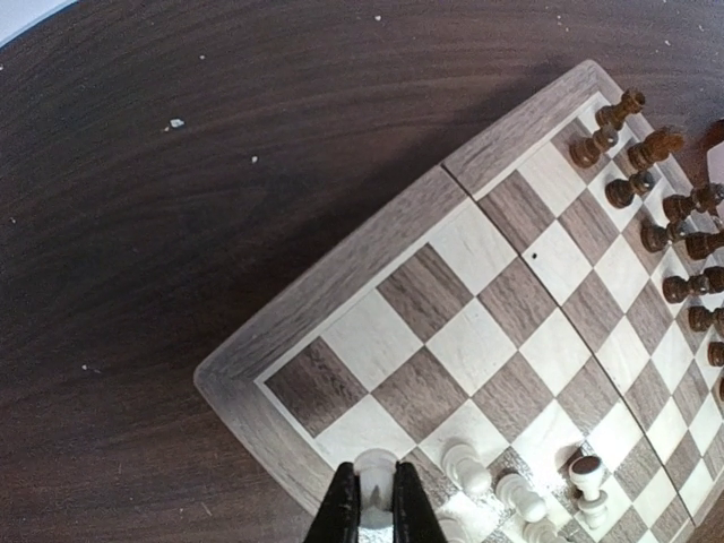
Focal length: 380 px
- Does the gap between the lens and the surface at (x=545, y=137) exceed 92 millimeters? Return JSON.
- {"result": true}
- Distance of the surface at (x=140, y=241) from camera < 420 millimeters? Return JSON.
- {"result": true}
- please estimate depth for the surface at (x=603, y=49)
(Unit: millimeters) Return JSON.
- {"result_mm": 219}
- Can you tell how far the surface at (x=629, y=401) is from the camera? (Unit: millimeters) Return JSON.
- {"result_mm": 159}
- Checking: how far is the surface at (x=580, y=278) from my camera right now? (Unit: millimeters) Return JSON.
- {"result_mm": 164}
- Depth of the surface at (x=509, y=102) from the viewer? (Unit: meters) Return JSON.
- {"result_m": 0.201}
